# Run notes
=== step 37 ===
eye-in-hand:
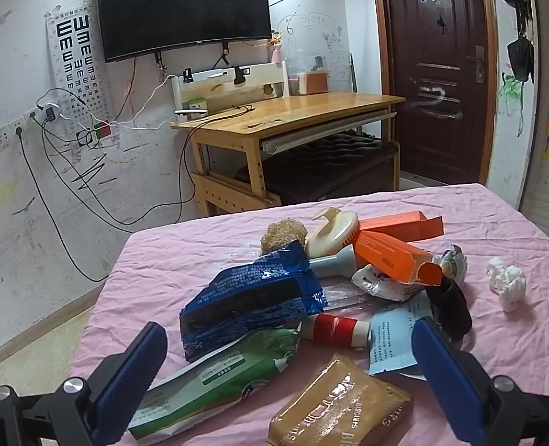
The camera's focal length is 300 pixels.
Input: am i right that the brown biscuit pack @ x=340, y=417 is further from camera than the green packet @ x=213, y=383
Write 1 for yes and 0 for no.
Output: 0
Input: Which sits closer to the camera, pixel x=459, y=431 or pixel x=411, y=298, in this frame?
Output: Pixel x=459, y=431 is the nearer one.
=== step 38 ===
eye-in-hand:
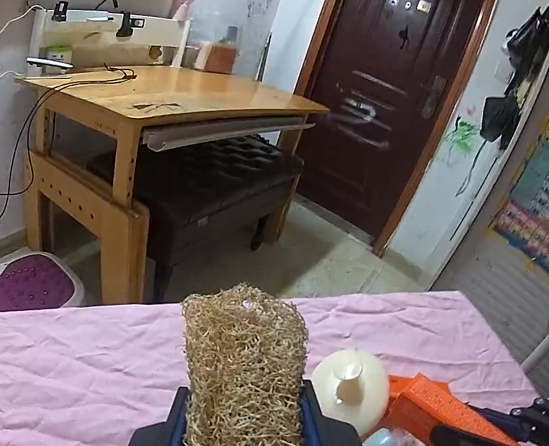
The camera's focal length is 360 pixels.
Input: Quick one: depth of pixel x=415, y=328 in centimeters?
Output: That's 35.7 cm.
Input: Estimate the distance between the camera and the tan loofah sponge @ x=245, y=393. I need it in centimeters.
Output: I'd say 9.8 cm.
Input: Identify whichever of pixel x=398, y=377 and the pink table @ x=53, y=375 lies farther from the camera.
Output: That's pixel x=398, y=377.
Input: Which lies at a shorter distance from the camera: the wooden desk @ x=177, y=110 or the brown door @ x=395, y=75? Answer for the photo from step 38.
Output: The wooden desk, I think.
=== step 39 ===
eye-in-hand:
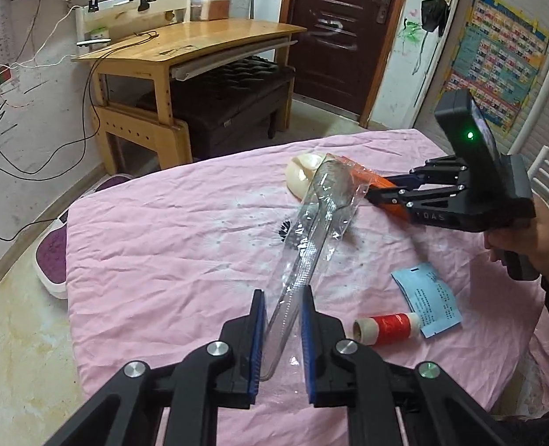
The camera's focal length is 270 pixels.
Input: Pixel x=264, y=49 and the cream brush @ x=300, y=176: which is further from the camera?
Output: My answer is pixel x=264, y=49.
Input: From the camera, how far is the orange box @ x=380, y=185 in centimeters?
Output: 27.7 cm from the camera.
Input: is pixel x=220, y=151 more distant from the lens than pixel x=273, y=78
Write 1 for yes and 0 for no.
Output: 0
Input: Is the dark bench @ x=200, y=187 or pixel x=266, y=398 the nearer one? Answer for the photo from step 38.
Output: Should be pixel x=266, y=398.
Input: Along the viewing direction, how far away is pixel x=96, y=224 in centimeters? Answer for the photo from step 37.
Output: It's about 122.9 cm away.
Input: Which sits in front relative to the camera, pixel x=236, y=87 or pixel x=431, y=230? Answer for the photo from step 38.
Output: Going with pixel x=236, y=87.
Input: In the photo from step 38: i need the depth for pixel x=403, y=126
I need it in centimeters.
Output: Pixel x=403, y=126 sits about 192.7 cm away.
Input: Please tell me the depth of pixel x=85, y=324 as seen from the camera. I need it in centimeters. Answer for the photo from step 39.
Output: Somewhere near 16.6 cm.
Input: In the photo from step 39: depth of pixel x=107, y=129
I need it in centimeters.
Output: Pixel x=107, y=129 sits about 104.9 cm away.
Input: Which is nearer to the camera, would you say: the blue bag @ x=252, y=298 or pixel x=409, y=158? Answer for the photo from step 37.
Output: The blue bag @ x=252, y=298 is nearer the lens.
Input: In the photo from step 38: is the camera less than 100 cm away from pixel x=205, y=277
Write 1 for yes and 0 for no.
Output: 0
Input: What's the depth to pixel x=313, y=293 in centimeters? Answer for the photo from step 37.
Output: 22.7 cm, roughly.
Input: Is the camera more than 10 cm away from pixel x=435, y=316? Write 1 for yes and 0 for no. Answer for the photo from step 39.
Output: 1
